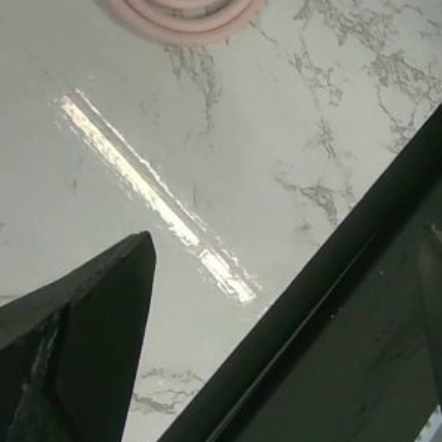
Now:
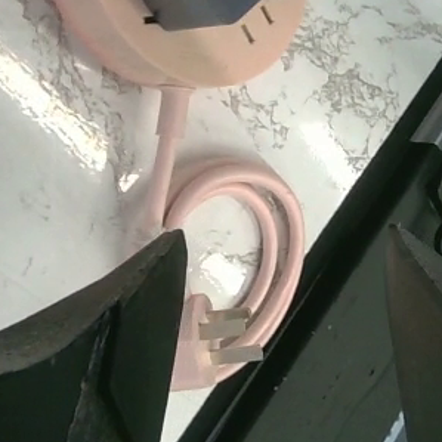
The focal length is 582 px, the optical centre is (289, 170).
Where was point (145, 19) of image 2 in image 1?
moved
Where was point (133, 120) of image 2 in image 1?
[221, 63]
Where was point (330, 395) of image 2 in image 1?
[383, 337]
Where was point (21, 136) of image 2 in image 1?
[144, 61]
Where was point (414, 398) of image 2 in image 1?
on the gripper
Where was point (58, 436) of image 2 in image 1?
on the gripper
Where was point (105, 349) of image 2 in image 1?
on the gripper
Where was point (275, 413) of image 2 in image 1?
[331, 339]
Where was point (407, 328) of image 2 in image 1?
on the gripper
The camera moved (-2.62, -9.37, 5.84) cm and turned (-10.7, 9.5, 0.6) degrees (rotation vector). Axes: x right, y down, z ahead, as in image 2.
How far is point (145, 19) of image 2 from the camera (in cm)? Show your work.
Same point in image 1: it moved, so can't triangulate
Estimated depth: about 18.8 cm
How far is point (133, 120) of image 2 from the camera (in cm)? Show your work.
Same point in image 1: (221, 63)
Lens distortion: small
Corrected for the turn = (221, 63) rotated by (10.7, -9.5, -0.6) degrees = (111, -60)
Disparity in y = -60 - 120 = -180 px
Pixels from centre = -60 - 170 = -230 px
Depth = (focal length * move down - pixels from centre * move ahead) / disparity = (582 * (-9.37) - (-230) * 5.84) / (-180) = (-5453.34 - (-1343.2)) / (-180) = -4110.14 / (-180) = 22.8 cm
